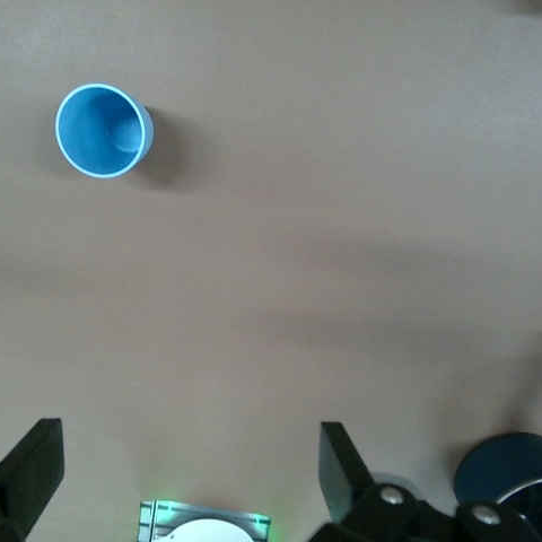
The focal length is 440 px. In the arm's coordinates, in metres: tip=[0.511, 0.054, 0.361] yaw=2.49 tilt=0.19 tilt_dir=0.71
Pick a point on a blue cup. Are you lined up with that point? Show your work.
Blue cup: pixel (104, 129)
Spot straight below the gripper: (223, 231)
Offset right in the image ~ -0.127 m
Offset up in the image ~ 0.114 m
Image right, in the arm's axes = (cos(yaw), sin(yaw)) = (cos(2.49), sin(2.49)) = (-0.795, 0.606)
Image up, in the arm's axes = (-sin(yaw), cos(yaw)) = (-0.606, -0.795)
Move = offset right * image right + offset up * image up = -0.127 * (-0.795, 0.606) + 0.114 * (-0.606, -0.795) = (0.032, -0.168) m
New position = tip + move = (0.511, 0.054) + (0.032, -0.168) = (0.543, -0.114) m
Distance to move = sqrt(0.032**2 + (-0.168)**2) = 0.171 m
Lined up (within 0.02 m)? 0.171 >= 0.02, so no
